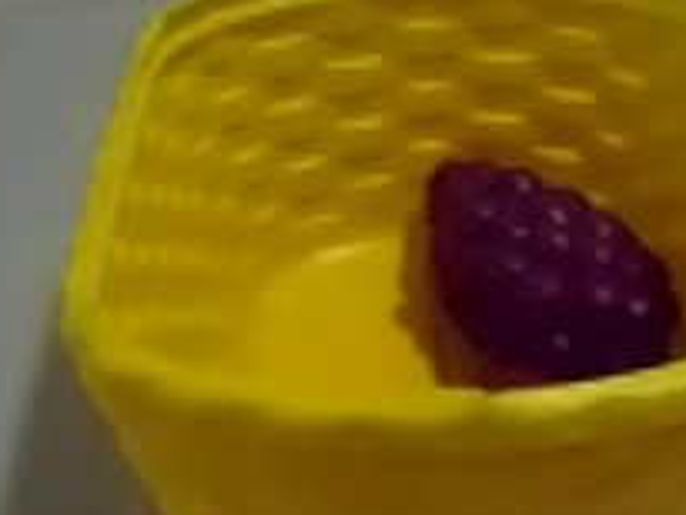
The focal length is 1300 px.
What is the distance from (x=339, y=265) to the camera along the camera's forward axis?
45.2cm

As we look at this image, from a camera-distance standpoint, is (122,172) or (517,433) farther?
(122,172)

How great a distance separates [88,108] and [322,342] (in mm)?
220

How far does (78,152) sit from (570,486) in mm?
356

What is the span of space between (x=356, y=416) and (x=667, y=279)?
0.570ft

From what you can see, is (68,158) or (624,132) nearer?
(624,132)

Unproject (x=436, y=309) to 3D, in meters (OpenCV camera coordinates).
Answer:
(0.031, 0.017, 0.430)

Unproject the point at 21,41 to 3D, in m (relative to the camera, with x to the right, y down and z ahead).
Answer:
(-0.169, -0.113, 0.661)

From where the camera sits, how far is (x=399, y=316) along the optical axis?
43.2 centimetres

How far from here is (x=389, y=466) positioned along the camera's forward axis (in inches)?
9.78

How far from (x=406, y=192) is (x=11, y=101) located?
9.48 inches

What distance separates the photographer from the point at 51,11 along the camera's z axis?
0.68m

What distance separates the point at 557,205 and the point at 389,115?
3.05 inches

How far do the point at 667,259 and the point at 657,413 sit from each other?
16.3 cm

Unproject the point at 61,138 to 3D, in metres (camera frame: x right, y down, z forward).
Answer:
(-0.126, -0.053, 0.571)

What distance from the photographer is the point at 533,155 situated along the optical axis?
445 mm

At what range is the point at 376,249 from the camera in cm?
45.6

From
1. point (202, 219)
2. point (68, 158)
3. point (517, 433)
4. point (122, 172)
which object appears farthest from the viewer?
point (68, 158)

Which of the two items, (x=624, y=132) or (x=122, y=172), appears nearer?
(x=122, y=172)

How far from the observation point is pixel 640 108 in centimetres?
41.6

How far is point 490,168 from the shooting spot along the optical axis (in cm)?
41.9

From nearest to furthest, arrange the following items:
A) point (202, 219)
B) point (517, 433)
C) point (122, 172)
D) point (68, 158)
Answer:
point (517, 433), point (122, 172), point (202, 219), point (68, 158)

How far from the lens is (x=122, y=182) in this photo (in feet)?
1.10
